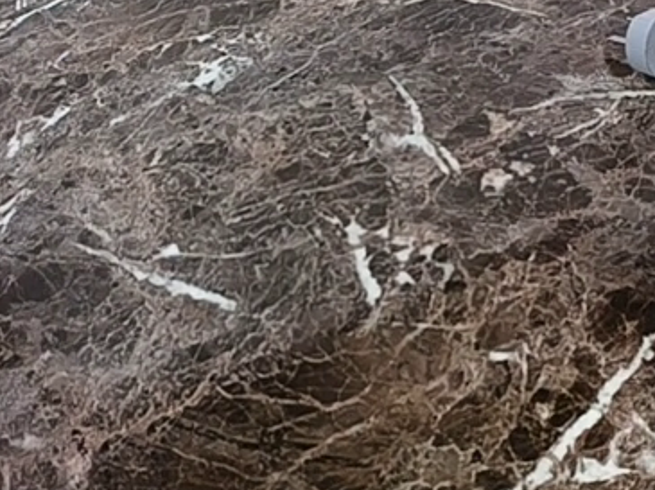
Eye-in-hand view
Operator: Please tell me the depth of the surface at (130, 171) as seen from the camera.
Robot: 286 mm
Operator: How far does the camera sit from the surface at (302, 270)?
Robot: 247 mm
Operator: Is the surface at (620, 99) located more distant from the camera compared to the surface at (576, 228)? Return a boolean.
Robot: true
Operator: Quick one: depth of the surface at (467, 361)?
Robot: 219 mm
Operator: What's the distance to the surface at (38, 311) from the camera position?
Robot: 248 mm
